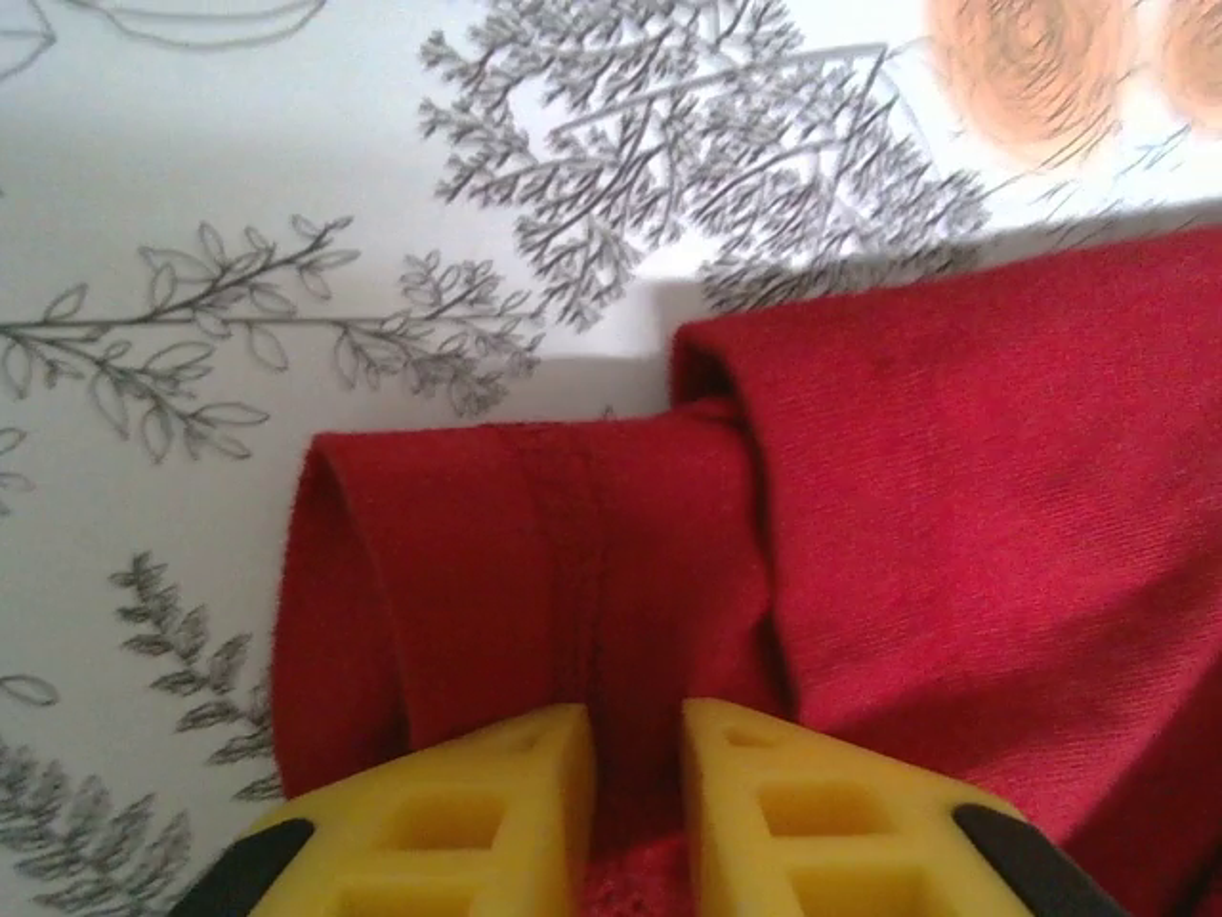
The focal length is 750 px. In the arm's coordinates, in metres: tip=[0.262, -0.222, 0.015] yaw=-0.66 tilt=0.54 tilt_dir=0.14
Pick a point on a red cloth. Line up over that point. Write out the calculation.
Red cloth: at (913, 524)
Going straight down, the gripper lands at: (631, 732)
Offset right in the picture ≈ 0.035 m
Offset up in the picture ≈ 0.026 m
Picture right, in the arm's axes = (cos(yaw), sin(yaw)) = (cos(-0.66), sin(-0.66)) = (0.790, -0.613)
Picture up, in the arm's axes = (-sin(yaw), cos(yaw)) = (0.613, 0.790)
Move = offset right × picture right + offset up × picture up = 0.035 × (0.790, -0.613) + 0.026 × (0.613, 0.790) = (0.044, -0.001) m
Target = tip + move = (0.262, -0.222) + (0.044, -0.001) = (0.306, -0.223) m
Length of the move = √(0.044² + (-0.001)²) = 0.044 m
Already lined up (within 0.02 m)? 0.044 ≥ 0.02, so no
